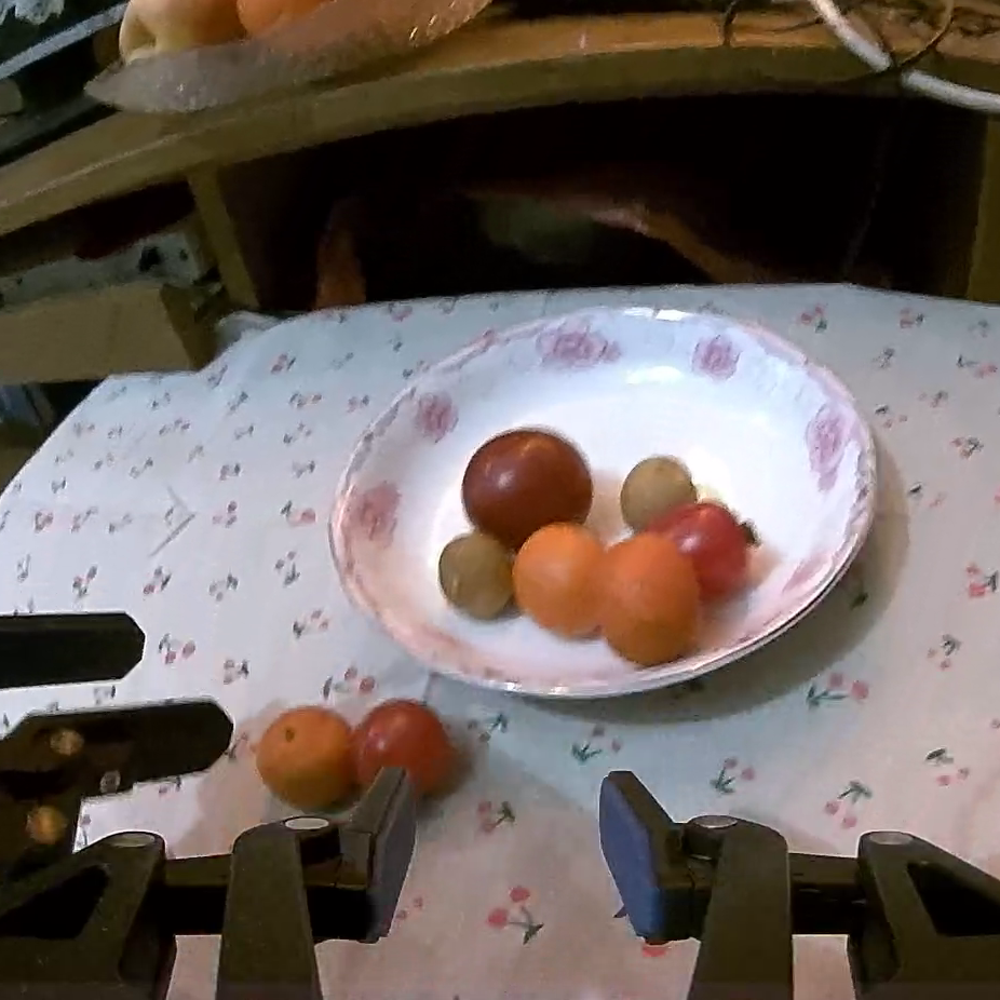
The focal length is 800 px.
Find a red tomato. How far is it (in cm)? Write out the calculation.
Pixel: (402, 744)
Endpoints: (354, 734), (461, 758)
Size in the image = √((461 - 354)² + (758 - 734)²) = 110 px
True size ≈ 3.1 cm
Distance = focal length × true size / size in the image = 800 × 3.1 / 110 = 22.5 cm
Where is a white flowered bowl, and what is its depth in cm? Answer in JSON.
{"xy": [719, 363], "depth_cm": 29.4}
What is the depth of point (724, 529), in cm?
22.6
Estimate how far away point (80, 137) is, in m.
0.46
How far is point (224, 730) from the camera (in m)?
0.18
